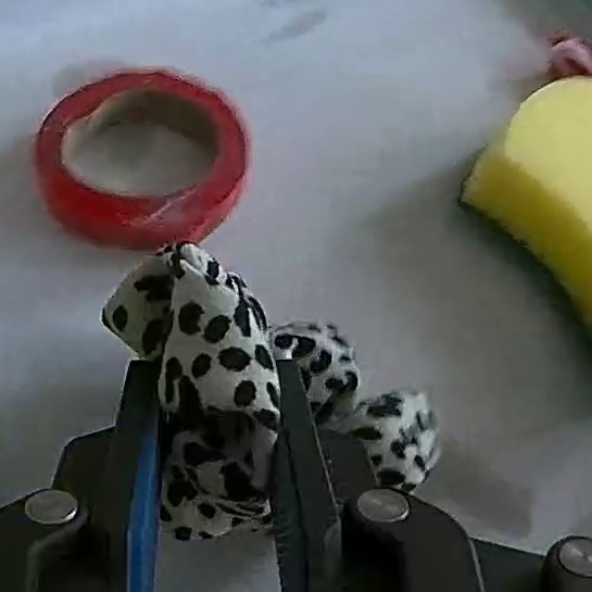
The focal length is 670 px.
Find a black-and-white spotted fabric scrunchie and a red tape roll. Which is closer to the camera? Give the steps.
Black-and-white spotted fabric scrunchie: pixel (186, 314), depth ≈ 11.3 cm
Red tape roll: pixel (126, 221), depth ≈ 16.7 cm
Depths: 11.3 < 16.7
Answer: black-and-white spotted fabric scrunchie
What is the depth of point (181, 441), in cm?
11.1
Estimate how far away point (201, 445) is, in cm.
10.9
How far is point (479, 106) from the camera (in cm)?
22.9
